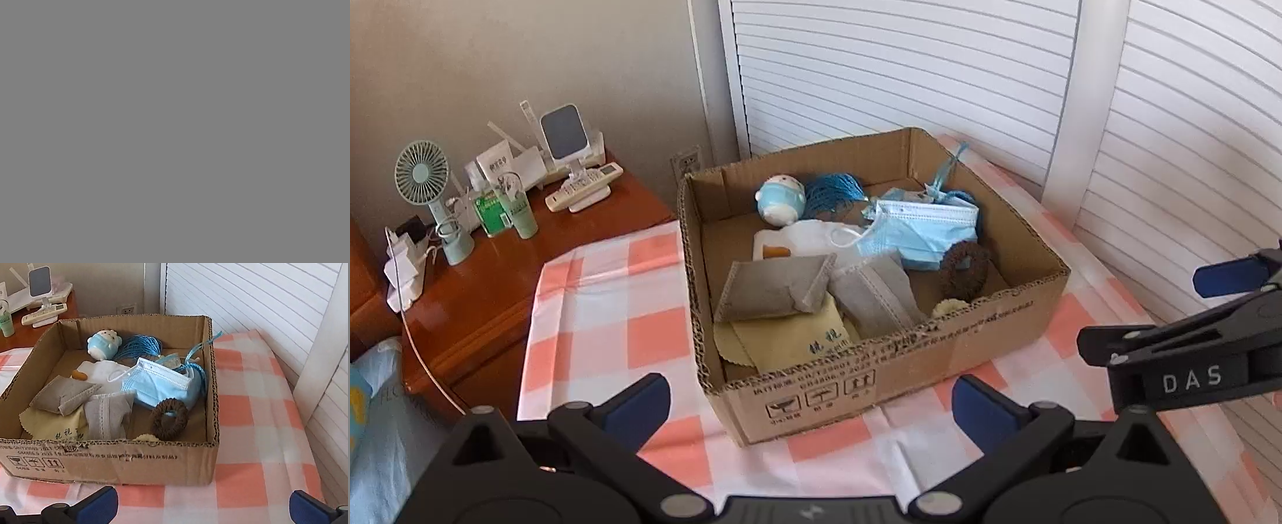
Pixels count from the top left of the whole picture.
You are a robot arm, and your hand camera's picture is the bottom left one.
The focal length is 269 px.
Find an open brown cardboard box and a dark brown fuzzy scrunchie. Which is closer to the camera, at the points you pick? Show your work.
Open brown cardboard box: at (128, 460), depth ≈ 23.8 cm
Dark brown fuzzy scrunchie: at (169, 418), depth ≈ 29.8 cm
Comparison: 23.8 < 29.8
Closer: open brown cardboard box
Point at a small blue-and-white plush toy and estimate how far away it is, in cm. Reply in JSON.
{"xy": [103, 345], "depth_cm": 35.9}
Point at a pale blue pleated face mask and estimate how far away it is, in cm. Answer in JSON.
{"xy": [162, 384], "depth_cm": 31.4}
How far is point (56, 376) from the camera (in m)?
0.362
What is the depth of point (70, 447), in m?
0.219
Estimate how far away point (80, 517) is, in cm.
9.2
